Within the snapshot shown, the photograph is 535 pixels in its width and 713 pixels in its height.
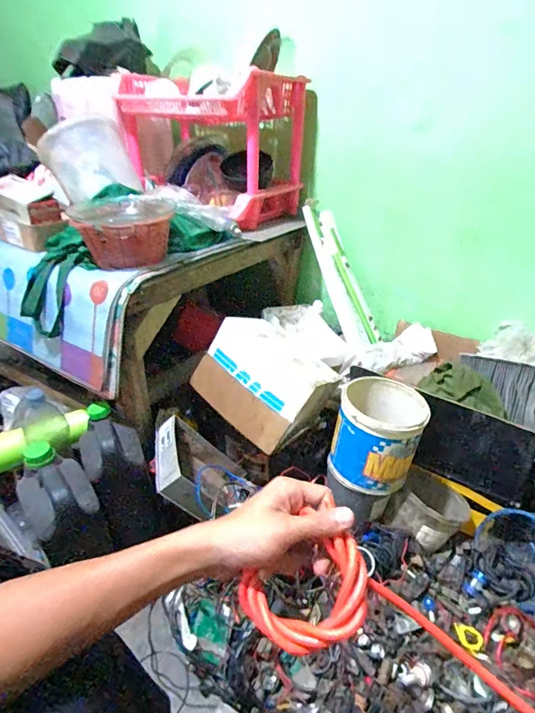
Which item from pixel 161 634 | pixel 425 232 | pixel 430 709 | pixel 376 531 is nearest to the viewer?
pixel 430 709

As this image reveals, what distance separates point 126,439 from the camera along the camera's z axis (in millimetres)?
812

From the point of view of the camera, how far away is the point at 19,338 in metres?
0.91

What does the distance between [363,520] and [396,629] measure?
214mm

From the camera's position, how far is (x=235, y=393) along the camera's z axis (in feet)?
2.87

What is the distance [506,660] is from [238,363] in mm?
761

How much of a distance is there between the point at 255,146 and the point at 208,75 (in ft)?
1.09

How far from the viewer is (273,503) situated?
34.5cm

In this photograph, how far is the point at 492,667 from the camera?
715 mm

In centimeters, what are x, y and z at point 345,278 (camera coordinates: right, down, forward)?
(22.8, -23.0, 116.6)

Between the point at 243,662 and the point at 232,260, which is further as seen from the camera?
the point at 232,260

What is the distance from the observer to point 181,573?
321 mm

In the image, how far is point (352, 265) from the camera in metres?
1.25

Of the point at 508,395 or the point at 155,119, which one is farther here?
the point at 155,119

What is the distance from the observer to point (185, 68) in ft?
3.68

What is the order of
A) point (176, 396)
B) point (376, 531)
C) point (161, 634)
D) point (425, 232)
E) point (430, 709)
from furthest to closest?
1. point (425, 232)
2. point (176, 396)
3. point (376, 531)
4. point (161, 634)
5. point (430, 709)

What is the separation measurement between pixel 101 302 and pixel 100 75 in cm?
67.1

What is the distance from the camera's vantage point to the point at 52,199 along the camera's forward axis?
888 mm

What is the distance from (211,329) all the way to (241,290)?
154 millimetres

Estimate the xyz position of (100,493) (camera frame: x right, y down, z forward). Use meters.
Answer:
(-0.315, 0.259, 0.748)

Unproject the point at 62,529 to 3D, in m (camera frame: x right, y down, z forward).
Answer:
(-0.360, 0.304, 0.696)

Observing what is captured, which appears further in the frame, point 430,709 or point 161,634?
point 161,634

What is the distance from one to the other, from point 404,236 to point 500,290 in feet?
0.97
